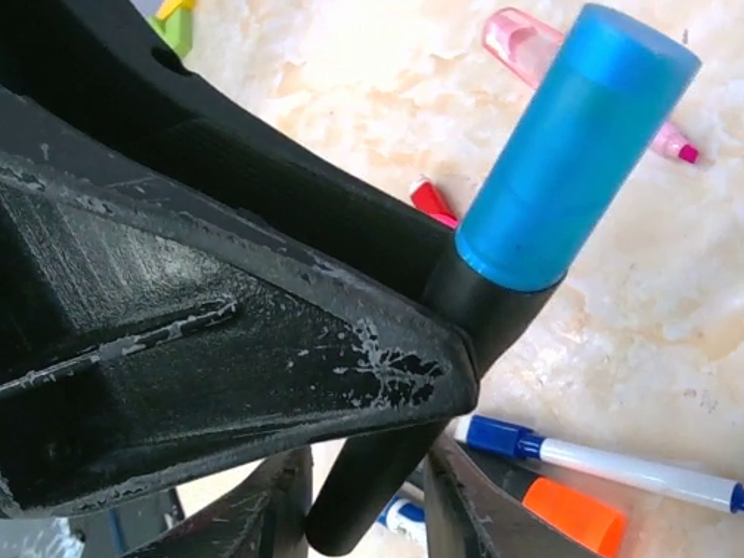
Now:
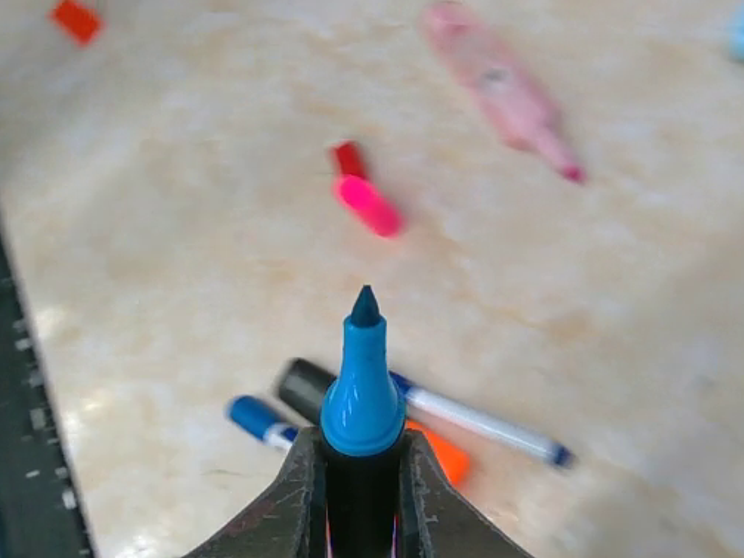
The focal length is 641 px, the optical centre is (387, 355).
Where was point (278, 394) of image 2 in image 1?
hidden
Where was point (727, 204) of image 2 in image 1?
out of view
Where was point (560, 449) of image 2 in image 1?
[741, 490]
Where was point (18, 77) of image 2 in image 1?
hidden
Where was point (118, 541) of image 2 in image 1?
out of view
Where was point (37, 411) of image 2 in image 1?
[170, 516]
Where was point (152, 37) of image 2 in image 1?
hidden
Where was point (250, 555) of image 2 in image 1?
on the gripper
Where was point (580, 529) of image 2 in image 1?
out of view
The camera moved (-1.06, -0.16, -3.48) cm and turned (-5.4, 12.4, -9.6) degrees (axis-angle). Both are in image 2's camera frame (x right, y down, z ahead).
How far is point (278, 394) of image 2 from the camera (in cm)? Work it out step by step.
Same point in image 1: hidden, so can't triangulate
Estimated depth: about 31.9 cm
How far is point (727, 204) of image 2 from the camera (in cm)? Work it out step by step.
Same point in image 1: out of view, so can't triangulate
Estimated depth: about 25.5 cm
